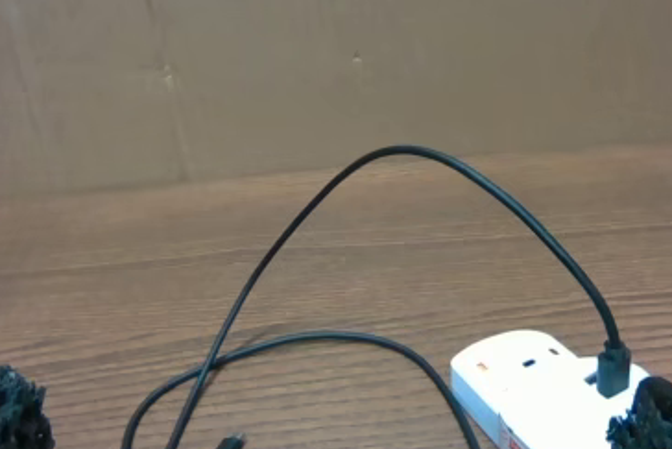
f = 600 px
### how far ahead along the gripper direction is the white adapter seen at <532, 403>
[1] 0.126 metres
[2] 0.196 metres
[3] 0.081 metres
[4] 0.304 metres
1

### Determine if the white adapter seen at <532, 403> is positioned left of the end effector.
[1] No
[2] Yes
1

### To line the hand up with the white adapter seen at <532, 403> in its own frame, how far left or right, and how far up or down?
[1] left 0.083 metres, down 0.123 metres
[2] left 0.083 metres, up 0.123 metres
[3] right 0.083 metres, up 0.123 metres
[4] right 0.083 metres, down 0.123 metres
4

